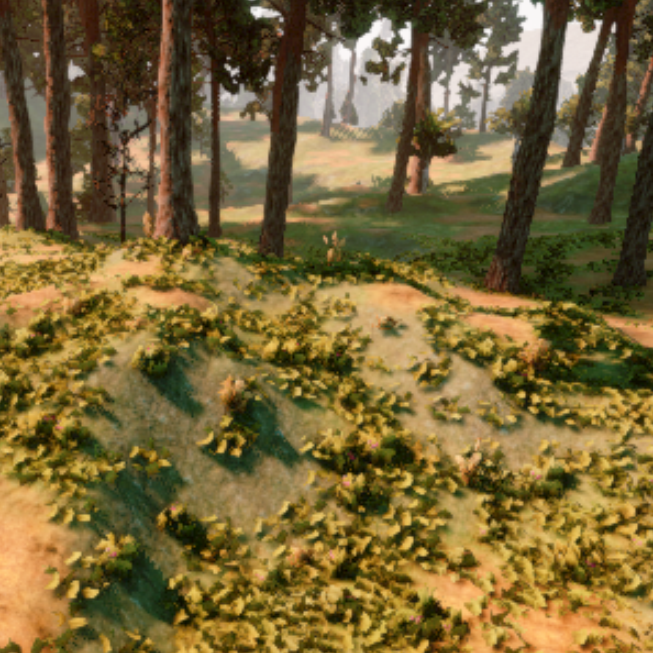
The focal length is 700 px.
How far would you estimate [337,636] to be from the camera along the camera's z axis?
9.54 metres

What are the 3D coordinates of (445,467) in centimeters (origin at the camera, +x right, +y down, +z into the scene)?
(197, 248, 1273)

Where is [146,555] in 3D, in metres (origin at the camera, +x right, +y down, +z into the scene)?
(-2.66, 3.37, 9.90)

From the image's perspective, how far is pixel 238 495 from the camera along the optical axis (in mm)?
11449

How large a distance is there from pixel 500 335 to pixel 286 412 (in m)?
5.09

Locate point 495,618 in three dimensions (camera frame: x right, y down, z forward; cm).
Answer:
(227, 408, 1017)

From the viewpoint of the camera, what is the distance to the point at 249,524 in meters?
11.2

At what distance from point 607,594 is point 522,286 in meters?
14.2

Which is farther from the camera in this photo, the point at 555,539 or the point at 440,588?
the point at 555,539

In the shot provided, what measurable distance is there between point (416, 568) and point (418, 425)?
3024 millimetres

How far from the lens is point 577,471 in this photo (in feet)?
42.3

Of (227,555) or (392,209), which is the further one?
(392,209)

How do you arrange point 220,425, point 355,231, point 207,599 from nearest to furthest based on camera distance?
1. point 207,599
2. point 220,425
3. point 355,231

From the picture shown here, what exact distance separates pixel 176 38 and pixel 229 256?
494cm

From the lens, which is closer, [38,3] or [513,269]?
[513,269]

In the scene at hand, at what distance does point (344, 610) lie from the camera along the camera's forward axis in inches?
392

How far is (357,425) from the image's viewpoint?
42.8 ft

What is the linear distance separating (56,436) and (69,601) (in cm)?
293

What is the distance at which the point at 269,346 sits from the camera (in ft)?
45.2

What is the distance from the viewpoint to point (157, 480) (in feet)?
36.0

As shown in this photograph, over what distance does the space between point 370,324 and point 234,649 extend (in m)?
7.82

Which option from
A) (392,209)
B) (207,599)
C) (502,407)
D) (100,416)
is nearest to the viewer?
(207,599)

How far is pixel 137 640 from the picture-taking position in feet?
27.9
